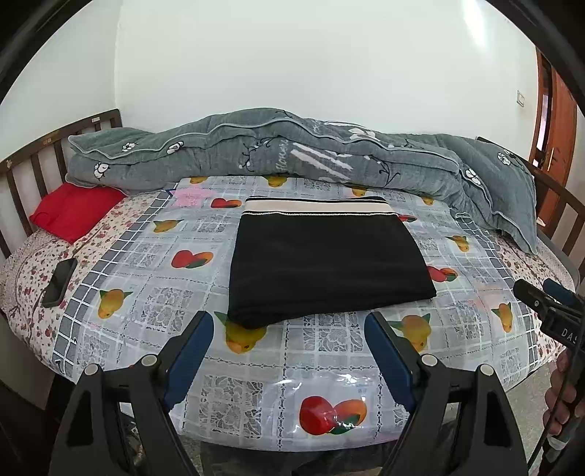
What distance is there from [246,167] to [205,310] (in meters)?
0.49

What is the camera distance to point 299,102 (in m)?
0.74

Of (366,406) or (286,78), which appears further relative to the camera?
(286,78)

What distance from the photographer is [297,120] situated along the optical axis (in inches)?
23.52

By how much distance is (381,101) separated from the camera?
2.283ft

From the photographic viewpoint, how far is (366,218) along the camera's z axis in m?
0.43

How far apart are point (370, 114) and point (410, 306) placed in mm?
780

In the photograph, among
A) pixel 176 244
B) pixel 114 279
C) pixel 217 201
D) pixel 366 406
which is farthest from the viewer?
pixel 217 201

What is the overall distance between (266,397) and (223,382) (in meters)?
0.05

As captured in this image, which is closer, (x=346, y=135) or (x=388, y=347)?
(x=388, y=347)

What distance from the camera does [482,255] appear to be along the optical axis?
0.43m

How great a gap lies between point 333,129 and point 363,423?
0.75 meters

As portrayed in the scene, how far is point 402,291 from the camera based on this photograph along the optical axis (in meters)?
0.32

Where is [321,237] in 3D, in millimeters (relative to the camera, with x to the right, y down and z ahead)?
(57, -29, 398)

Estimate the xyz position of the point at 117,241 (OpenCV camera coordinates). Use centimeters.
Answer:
(-41.3, -2.9, 42.6)

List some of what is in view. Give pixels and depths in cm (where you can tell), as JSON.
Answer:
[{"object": "rolled grey quilt", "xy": [293, 154], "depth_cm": 59.2}, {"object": "black pants", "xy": [325, 264], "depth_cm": 34.9}, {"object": "red pillow", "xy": [73, 212]}, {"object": "black phone", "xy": [59, 282]}, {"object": "fruit-print plastic sheet", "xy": [146, 293], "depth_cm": 31.6}]

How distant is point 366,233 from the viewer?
15.88 inches

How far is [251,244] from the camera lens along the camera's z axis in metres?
0.39
